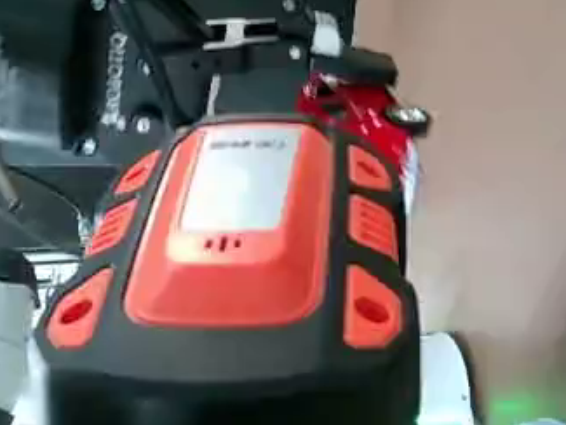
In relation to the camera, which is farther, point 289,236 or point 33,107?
point 33,107

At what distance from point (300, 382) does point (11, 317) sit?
2.111 ft

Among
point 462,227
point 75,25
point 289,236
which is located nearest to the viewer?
point 289,236

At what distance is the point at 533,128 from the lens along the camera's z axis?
0.753 m

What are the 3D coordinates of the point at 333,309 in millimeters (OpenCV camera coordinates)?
(8, 16, 111)

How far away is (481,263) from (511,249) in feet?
0.262

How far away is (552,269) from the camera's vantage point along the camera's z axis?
721mm

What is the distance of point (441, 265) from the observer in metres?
1.006

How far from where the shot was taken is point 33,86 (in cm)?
22.2

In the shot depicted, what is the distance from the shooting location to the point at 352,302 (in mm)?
114

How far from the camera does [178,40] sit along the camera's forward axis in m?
0.227

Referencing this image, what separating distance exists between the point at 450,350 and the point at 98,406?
89.1cm

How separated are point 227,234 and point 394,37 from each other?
1.102 meters

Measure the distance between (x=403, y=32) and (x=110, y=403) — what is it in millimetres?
1102

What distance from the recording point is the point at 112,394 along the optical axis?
9.9cm

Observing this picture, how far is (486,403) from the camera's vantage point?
87.5cm

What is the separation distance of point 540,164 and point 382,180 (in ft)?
2.102

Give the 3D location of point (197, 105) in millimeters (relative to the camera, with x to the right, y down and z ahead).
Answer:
(-30, -37, 240)

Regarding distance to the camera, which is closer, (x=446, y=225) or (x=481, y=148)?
(x=481, y=148)

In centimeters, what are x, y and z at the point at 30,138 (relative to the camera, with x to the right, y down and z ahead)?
(-8.6, -2.5, 23.3)

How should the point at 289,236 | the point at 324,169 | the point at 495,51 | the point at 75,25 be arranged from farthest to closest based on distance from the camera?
the point at 495,51 > the point at 75,25 > the point at 324,169 > the point at 289,236

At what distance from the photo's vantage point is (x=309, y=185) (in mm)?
143
